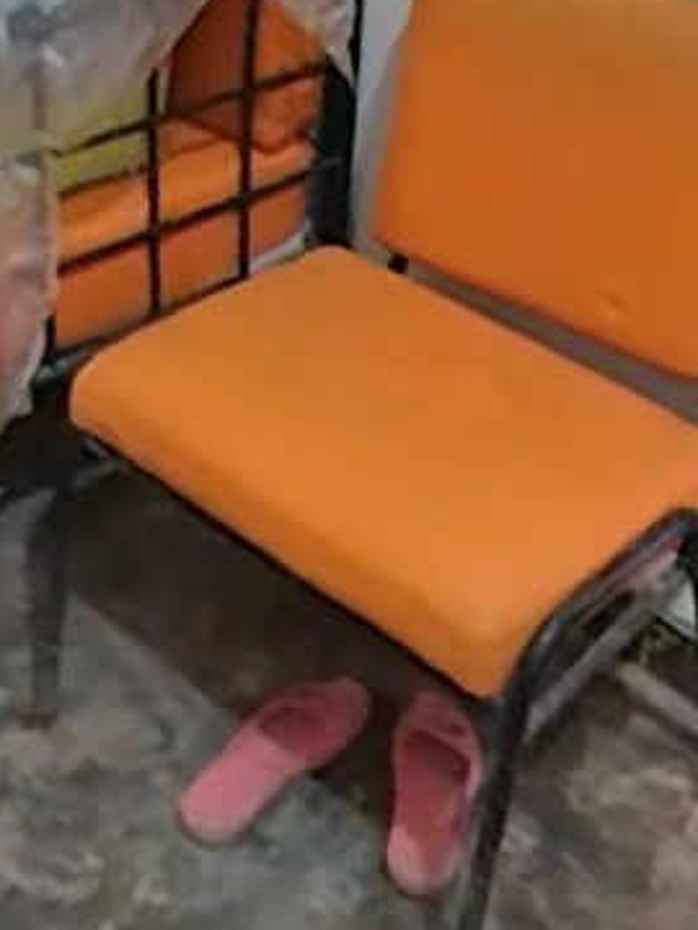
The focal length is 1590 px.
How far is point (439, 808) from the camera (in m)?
1.446
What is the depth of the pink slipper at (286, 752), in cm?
151.1
